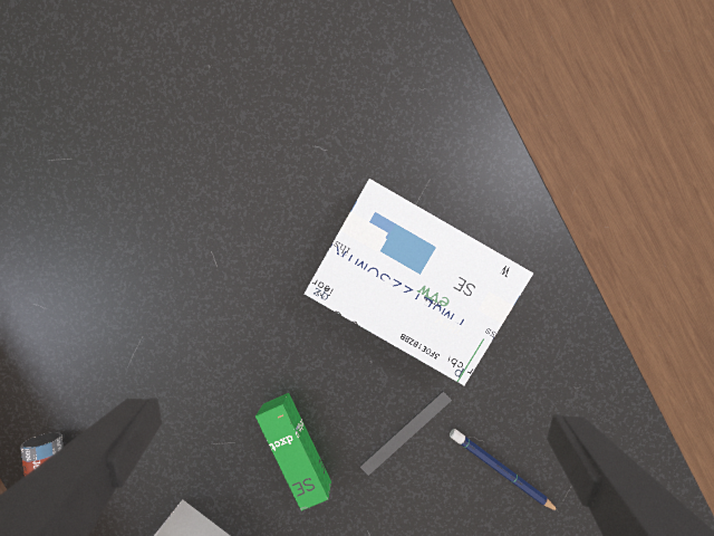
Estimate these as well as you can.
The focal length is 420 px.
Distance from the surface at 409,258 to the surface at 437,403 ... 15.7 cm
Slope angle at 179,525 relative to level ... 90°
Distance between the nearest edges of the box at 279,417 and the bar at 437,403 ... 3.4 cm
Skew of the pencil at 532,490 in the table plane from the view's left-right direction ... 37°
